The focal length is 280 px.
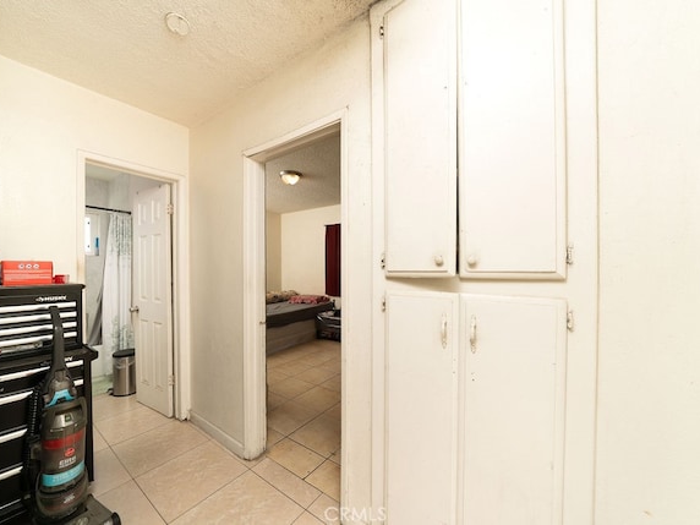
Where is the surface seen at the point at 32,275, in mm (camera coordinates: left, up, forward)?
(1756, -74, 1406)

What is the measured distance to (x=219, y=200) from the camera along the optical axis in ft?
6.82

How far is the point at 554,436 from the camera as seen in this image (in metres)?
0.96

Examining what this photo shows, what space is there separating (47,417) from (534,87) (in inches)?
93.3

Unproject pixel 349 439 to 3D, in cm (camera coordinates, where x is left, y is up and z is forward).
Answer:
(1, -91, 142)

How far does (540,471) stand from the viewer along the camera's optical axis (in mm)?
977

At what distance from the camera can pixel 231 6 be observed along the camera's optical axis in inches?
50.0

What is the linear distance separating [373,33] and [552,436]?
1796 millimetres

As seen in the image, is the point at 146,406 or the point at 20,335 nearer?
the point at 20,335

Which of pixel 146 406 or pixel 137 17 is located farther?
pixel 146 406

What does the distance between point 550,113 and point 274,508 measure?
2225mm

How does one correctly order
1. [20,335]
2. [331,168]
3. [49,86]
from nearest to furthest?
[20,335] → [49,86] → [331,168]

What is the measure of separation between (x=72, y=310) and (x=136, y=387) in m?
1.75

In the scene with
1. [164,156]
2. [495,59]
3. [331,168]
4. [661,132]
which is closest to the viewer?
[661,132]

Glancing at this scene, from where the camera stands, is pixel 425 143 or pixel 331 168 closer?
pixel 425 143

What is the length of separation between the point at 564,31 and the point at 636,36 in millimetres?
185

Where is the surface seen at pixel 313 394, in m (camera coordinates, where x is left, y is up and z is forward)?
(0.41, -1.43, 2.95)

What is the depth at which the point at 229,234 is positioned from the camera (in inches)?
78.9

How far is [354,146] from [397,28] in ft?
1.69

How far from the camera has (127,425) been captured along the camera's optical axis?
7.23 feet

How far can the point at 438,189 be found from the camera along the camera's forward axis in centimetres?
114

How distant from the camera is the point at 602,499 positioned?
3.01 feet

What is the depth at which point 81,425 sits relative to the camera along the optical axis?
1.23 metres
